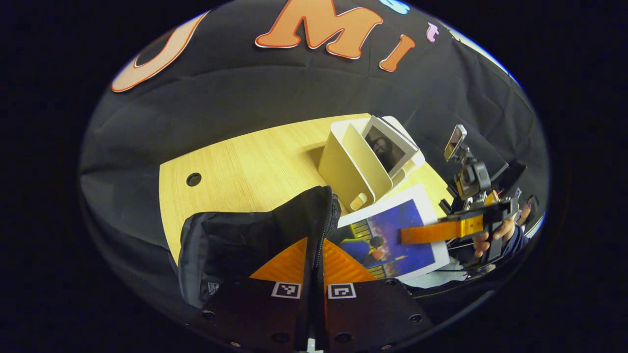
How far away from the viewer does the surface at (196,251) sit? Measure in centimeters. No need to be exact. Number only.
23
Has the bookshelf at pixel (350,168) got more than 16 cm of space between it and the camera?
Yes
What distance is there between the black schoolbag at pixel (246,239) and the wooden desk at pixel (246,156)? Measure in centimeters. No need to be exact. Number only.
31
